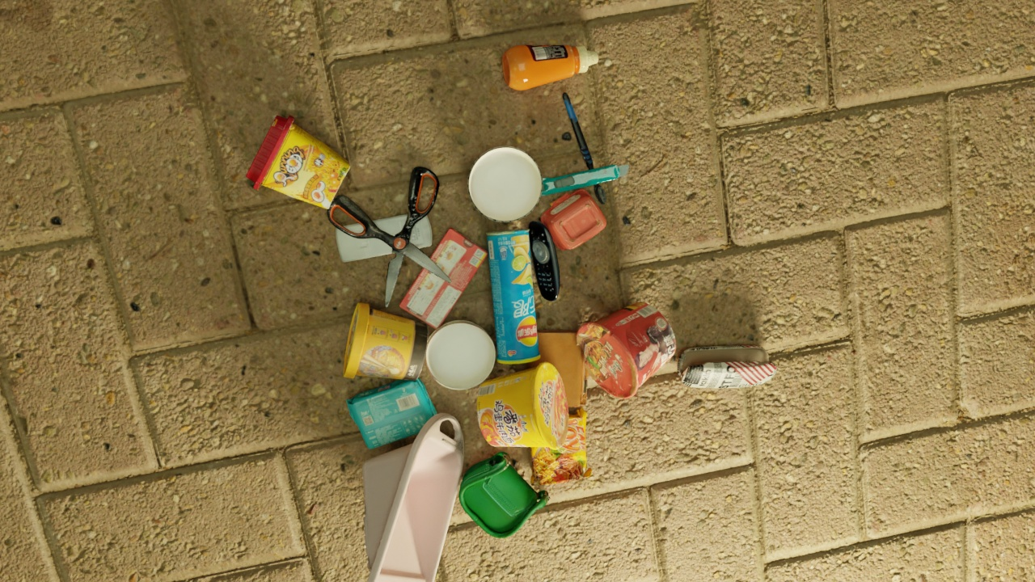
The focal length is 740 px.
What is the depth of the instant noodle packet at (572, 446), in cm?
127.0
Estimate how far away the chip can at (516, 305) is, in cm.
118.9
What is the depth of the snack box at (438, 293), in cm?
120.2
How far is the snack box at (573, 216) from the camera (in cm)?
118.0
